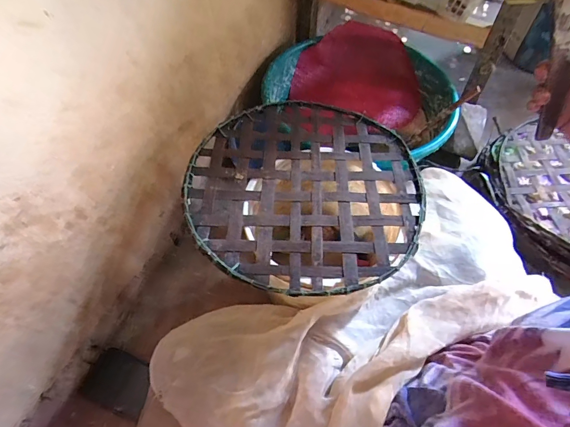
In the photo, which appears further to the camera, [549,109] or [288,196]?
[288,196]

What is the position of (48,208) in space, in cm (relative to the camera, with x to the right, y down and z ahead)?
(-29.3, -0.7, 47.3)

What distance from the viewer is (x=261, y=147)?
59.9 centimetres

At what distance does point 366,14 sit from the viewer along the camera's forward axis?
87.7 centimetres

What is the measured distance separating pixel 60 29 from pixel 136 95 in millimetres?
153

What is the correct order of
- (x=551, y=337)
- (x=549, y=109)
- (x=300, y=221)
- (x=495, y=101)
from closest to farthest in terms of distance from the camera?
(x=551, y=337)
(x=549, y=109)
(x=300, y=221)
(x=495, y=101)

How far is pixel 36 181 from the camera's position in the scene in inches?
17.51

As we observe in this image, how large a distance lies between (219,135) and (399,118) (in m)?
0.47

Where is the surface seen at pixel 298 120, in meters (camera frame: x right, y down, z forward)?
(0.025, -0.163, 0.631)

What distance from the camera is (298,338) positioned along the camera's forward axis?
18.91 inches

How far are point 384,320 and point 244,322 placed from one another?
0.693ft

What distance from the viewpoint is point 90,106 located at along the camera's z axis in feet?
1.58

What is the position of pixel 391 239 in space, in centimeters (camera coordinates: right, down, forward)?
(16.9, 4.1, 57.0)

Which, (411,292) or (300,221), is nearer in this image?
(300,221)

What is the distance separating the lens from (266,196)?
0.54 meters

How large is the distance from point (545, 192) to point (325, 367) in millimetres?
608

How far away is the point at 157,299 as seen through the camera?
0.71 m

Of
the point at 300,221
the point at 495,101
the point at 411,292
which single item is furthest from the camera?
the point at 495,101

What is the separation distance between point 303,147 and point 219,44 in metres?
0.28

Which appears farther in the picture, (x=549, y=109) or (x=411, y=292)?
(x=411, y=292)

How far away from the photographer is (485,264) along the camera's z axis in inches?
22.70

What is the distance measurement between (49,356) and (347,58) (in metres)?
0.85

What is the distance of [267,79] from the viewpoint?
0.84 meters
